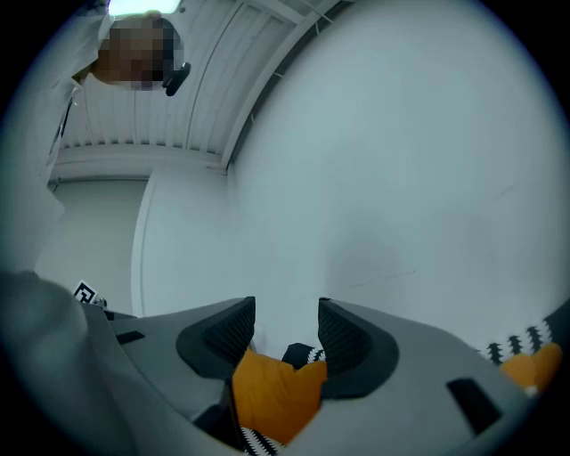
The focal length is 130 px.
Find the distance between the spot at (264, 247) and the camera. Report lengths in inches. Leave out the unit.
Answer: 39.4
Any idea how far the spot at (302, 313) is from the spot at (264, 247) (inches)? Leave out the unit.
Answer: 21.0
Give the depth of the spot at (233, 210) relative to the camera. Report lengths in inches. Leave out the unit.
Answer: 63.8
